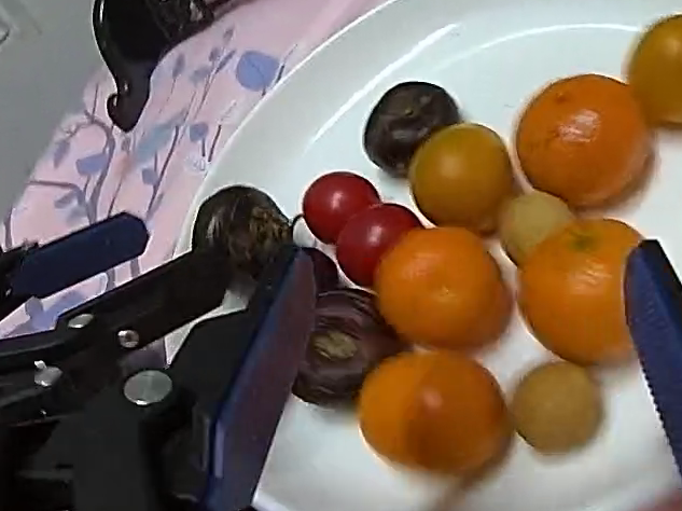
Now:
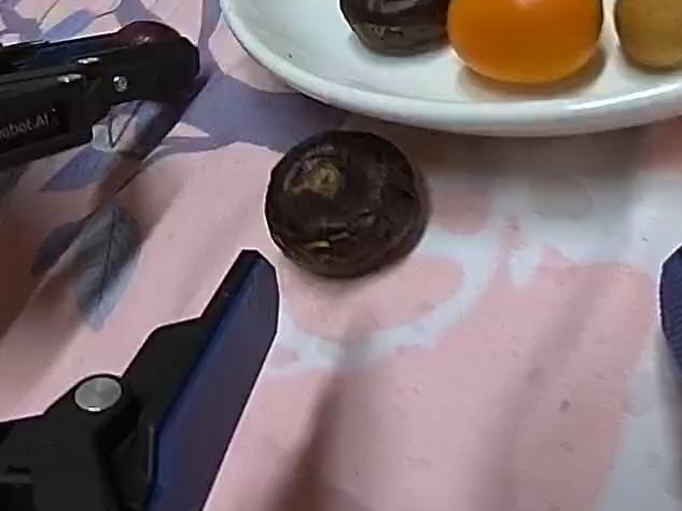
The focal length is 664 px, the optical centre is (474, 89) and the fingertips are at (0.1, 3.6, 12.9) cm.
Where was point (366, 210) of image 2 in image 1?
out of view
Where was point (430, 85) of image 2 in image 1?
[361, 474]
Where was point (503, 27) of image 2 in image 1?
[410, 431]
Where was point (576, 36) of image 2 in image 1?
[481, 432]
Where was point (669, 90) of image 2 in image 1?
out of view
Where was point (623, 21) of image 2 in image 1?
[524, 412]
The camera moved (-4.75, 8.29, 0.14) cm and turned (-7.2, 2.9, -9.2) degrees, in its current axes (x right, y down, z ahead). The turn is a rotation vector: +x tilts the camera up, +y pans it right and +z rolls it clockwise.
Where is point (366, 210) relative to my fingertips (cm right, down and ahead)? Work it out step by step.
Match in image 1: out of view, so can't triangulate
Depth ~ 15.2 cm
Right of the camera = (x - centre x) * depth / focal length = (366 - 474) * 15.2 / 664 = -2.5 cm
Down from the camera = (y - centre y) * depth / focal length = (210 - 89) * 15.2 / 664 = 2.8 cm
Offset = (right, down, depth) - fingertips = (-2.5, 2.8, 15.2) - (0.1, 3.6, 12.9) = (-2.6, -0.8, 2.3) cm
If I closed now, would that point be between the fingertips? no
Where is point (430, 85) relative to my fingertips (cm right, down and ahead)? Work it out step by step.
Match in image 1: (361, 474)
Lens distortion: too large to triangulate
Depth ~ 19.1 cm
Right of the camera = (x - centre x) * depth / focal length = (430 - 474) * 19.1 / 664 = -1.3 cm
Down from the camera = (y - centre y) * depth / focal length = (85 - 89) * 19.1 / 664 = -0.1 cm
Offset = (right, down, depth) - fingertips = (-1.3, -0.1, 19.1) - (0.1, 3.6, 12.9) = (-1.4, -3.7, 6.2) cm
If I closed now, would that point be between the fingertips? no
